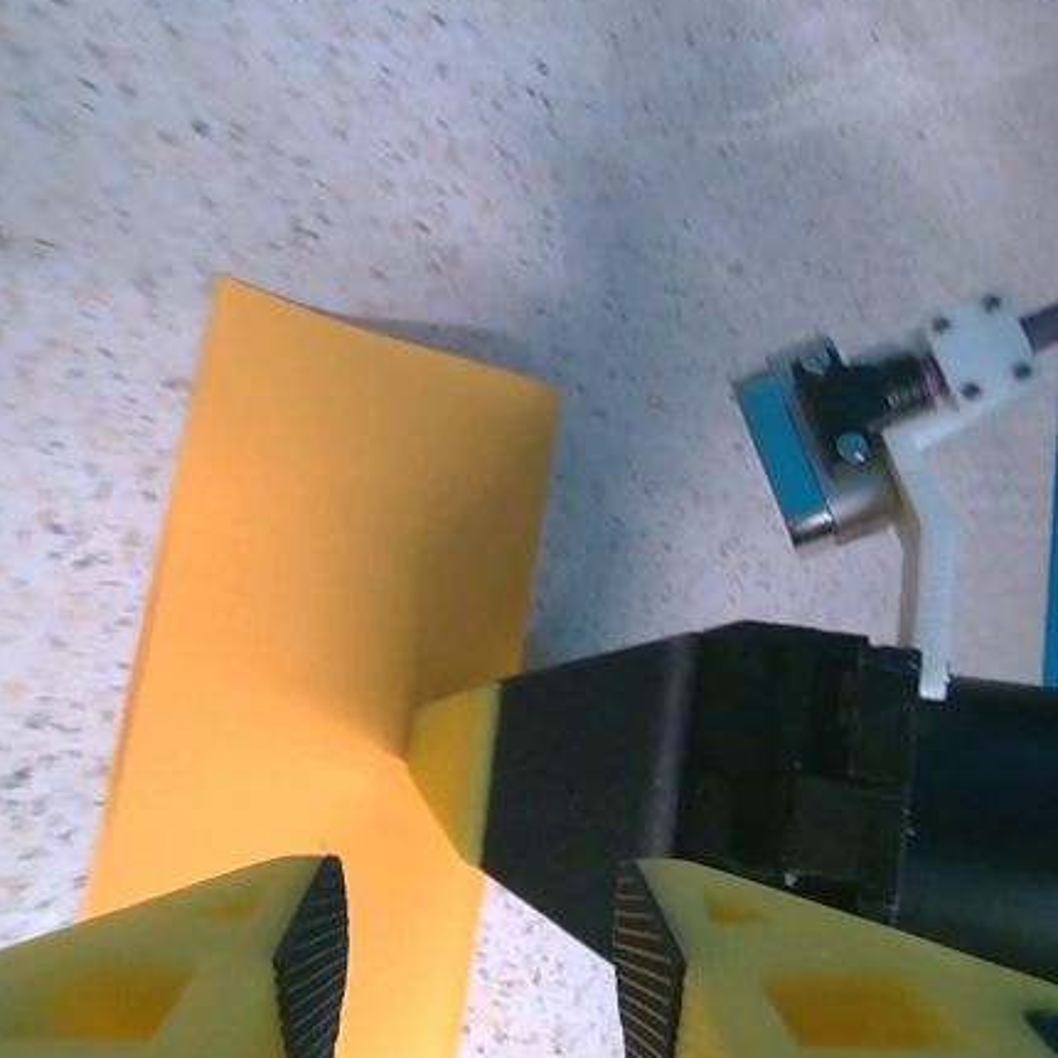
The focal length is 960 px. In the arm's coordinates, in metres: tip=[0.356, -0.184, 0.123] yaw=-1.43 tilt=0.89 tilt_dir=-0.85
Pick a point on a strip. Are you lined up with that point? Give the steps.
Strip: at (330, 579)
Going straight down, the gripper lands at: (35, 726)
Gap right in the picture ≈ 0.066 m
Gap up in the picture ≈ 0.024 m
Picture right, in the arm's axes = (cos(yaw), sin(yaw)) = (cos(-1.43), sin(-1.43)) = (0.140, -0.990)
Picture up, in the arm's axes = (-sin(yaw), cos(yaw)) = (0.990, 0.140)
Move = gap right × picture right + gap up × picture up = 0.066 × (0.140, -0.990) + 0.024 × (0.990, 0.140) = (0.033, -0.062) m
Goal = tip + move = (0.356, -0.184) + (0.033, -0.062) = (0.389, -0.246) m
Length of the move = √(0.033² + (-0.062)²) = 0.070 m
Lined up (within 0.02 m)? 0.070 ≥ 0.02, so no
